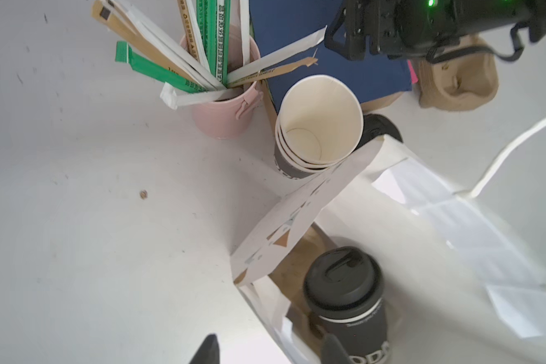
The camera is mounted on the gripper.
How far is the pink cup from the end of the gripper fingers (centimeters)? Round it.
It measures 29 cm.
